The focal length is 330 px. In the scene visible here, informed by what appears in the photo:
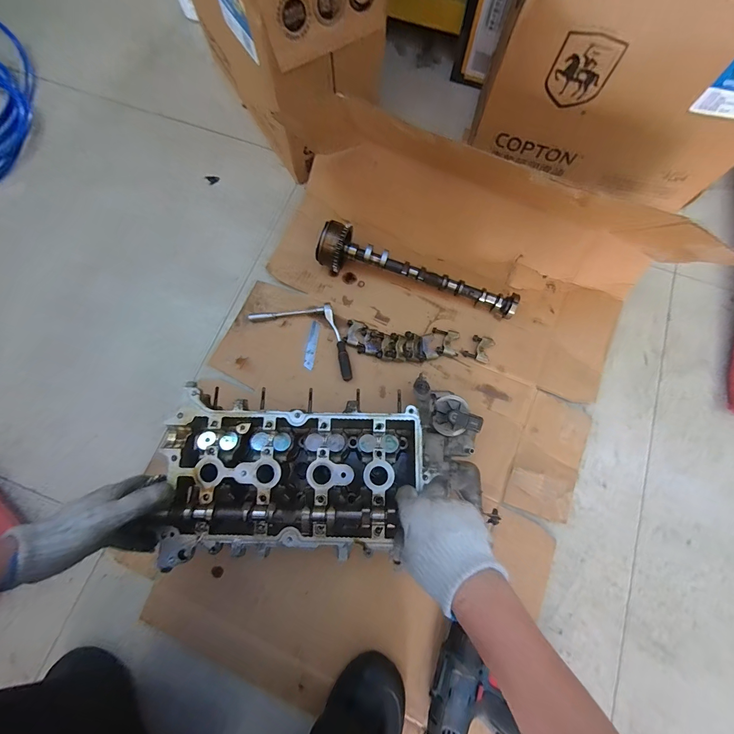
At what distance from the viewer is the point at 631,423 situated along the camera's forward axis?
580mm

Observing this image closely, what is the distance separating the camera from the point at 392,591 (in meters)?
0.501

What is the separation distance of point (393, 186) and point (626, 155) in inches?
17.22

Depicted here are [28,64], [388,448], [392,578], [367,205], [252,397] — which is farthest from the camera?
[28,64]

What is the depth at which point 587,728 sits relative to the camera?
250 mm

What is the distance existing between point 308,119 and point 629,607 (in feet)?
3.201

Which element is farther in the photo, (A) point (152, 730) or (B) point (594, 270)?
(B) point (594, 270)

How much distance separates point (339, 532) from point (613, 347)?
593 mm

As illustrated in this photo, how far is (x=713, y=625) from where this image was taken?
501mm

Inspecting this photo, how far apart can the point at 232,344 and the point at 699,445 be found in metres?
0.848

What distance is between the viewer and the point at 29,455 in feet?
1.861

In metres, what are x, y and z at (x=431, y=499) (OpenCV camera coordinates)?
(0.072, 0.147, 0.365)

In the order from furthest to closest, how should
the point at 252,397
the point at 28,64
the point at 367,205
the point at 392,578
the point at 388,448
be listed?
the point at 28,64, the point at 367,205, the point at 252,397, the point at 392,578, the point at 388,448

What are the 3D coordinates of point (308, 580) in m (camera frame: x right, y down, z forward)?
(-0.091, 0.329, 0.508)

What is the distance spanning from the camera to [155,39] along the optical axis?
840 millimetres

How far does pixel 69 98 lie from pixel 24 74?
0.499 feet

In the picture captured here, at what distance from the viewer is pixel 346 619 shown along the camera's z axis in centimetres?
49.2

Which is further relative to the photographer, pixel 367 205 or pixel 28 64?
pixel 28 64

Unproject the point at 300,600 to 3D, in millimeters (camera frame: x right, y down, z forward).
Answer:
(-102, 357, 503)

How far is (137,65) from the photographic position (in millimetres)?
824

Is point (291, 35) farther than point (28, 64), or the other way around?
point (28, 64)

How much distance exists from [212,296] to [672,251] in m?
0.799

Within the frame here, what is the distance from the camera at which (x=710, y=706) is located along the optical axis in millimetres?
476
